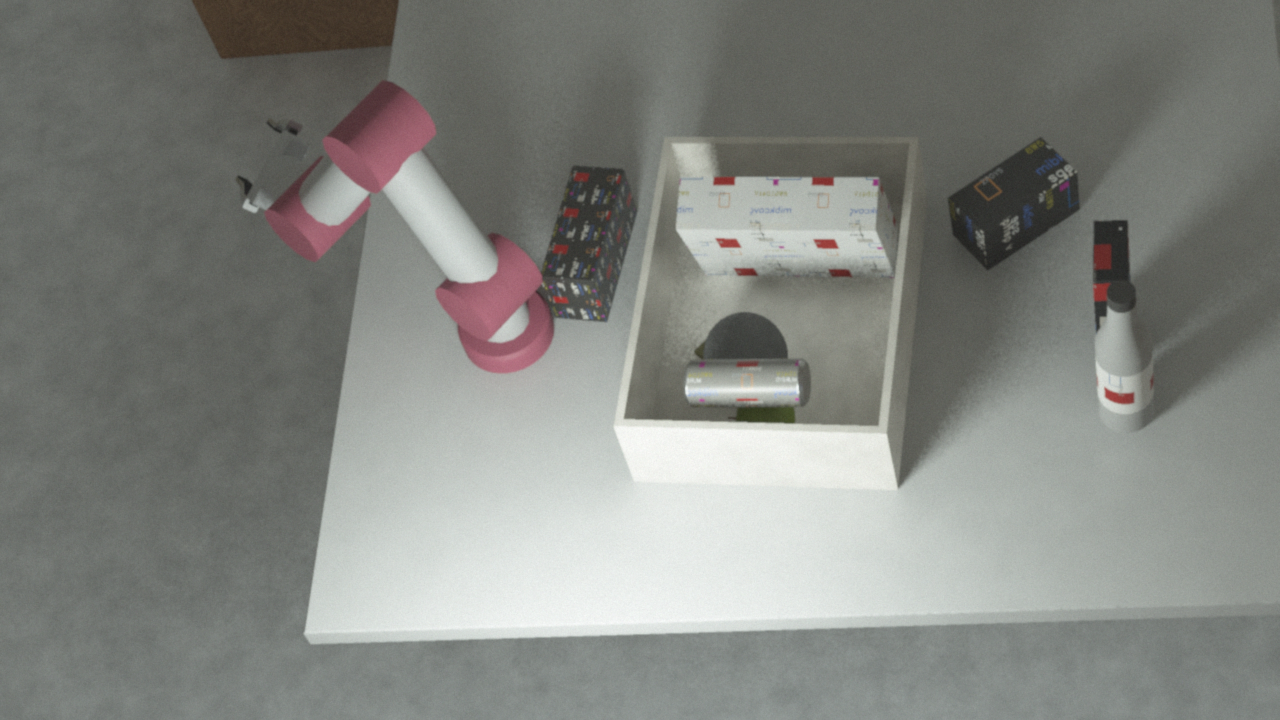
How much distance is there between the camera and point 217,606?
12.805 feet

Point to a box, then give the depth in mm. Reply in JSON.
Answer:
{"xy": [1014, 203], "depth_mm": 2805}

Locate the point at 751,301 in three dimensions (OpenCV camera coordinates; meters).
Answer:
(0.131, -0.069, 2.887)

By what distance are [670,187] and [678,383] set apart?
0.236 metres

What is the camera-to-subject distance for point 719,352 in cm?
280.1

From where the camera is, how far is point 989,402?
2754 millimetres

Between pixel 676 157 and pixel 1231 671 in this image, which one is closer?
pixel 676 157

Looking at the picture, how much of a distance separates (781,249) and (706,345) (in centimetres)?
13.9

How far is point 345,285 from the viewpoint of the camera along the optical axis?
13.811ft

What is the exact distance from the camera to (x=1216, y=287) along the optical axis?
278.1 cm

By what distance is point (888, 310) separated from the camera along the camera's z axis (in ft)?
9.331

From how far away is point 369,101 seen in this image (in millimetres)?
2691

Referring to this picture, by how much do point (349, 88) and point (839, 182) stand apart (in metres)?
1.907

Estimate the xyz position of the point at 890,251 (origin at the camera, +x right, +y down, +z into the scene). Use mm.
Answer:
(288, -125, 2821)

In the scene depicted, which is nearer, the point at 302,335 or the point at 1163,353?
the point at 1163,353

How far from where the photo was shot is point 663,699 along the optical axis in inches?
144.31

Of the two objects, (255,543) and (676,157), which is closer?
(676,157)

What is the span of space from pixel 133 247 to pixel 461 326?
5.377 feet
